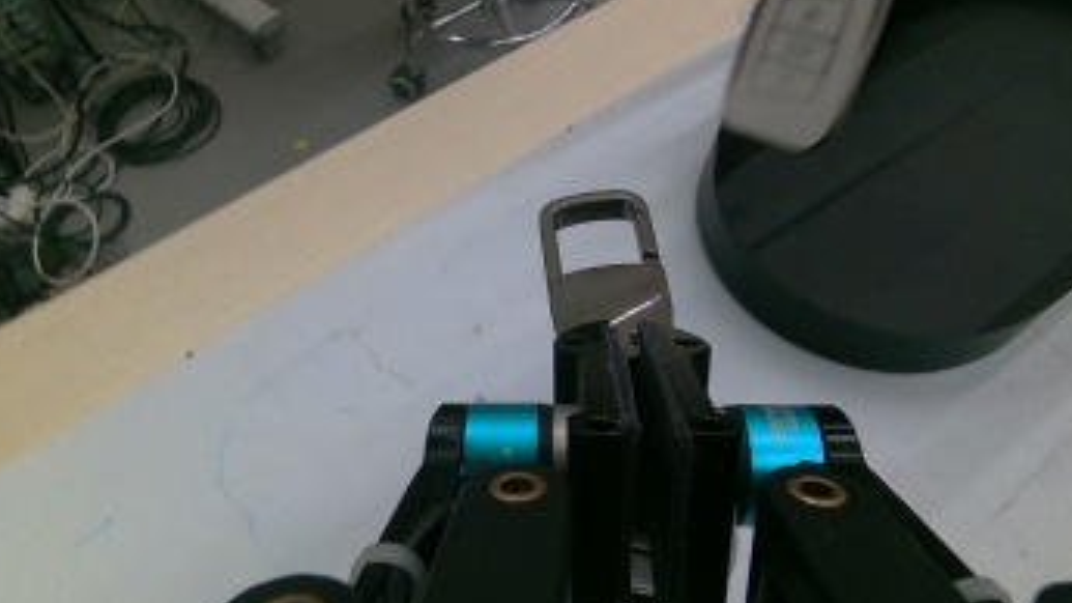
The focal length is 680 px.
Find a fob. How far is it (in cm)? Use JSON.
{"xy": [821, 13], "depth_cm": 23.5}
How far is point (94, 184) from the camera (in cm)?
118.6
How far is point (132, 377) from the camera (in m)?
0.29
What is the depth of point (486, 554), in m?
0.06
